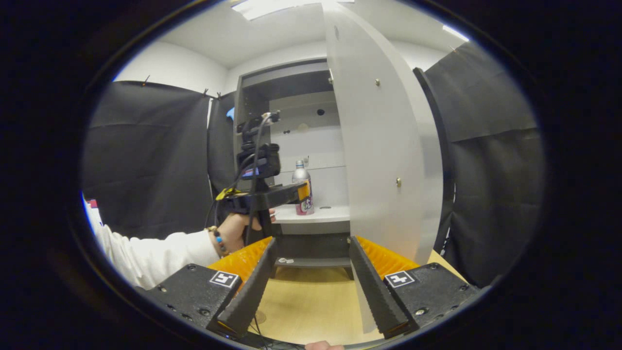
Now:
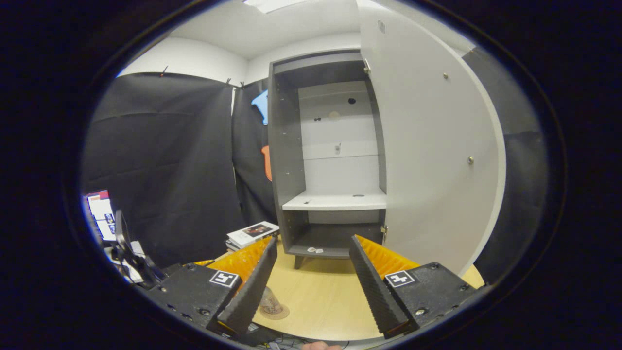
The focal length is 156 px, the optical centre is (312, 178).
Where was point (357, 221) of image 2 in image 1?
[328, 232]
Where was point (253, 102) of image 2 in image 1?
[228, 113]
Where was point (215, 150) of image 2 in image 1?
[192, 162]
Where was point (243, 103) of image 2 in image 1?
[219, 114]
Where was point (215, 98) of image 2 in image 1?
[192, 110]
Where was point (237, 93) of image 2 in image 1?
[213, 104]
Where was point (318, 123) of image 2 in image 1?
[287, 136]
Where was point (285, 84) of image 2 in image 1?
[255, 97]
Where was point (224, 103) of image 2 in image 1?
[200, 115]
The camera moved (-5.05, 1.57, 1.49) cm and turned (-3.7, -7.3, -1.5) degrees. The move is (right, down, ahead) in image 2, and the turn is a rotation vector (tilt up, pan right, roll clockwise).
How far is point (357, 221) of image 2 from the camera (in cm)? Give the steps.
In image 1: (328, 232)
Lens distortion: too large to triangulate
Depth by eye ≈ 71.4 cm
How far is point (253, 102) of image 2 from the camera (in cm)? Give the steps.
In image 1: (228, 113)
Lens distortion: too large to triangulate
Depth by eye ≈ 98.7 cm
